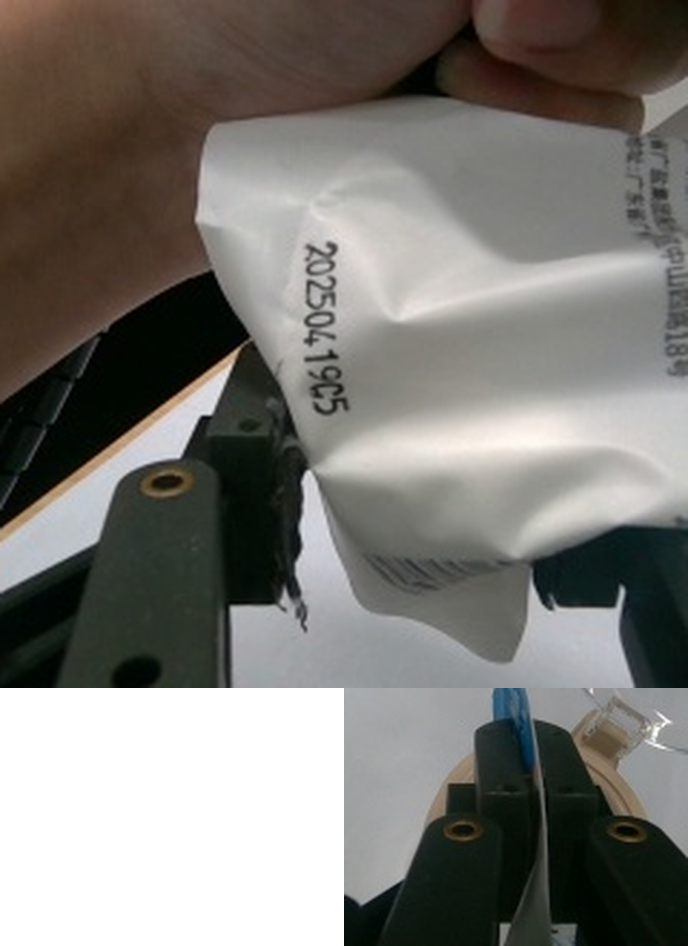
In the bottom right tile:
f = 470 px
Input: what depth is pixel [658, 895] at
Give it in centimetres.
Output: It's about 6.6 centimetres away.
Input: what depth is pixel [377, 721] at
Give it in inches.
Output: Estimated at 9.8 inches.
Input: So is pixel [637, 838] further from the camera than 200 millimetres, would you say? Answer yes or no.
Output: No
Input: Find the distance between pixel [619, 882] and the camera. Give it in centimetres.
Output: Approximately 6.9 centimetres.
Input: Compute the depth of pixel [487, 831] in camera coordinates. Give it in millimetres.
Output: Around 79 millimetres.
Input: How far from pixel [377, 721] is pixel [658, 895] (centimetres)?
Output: Approximately 21.6 centimetres.
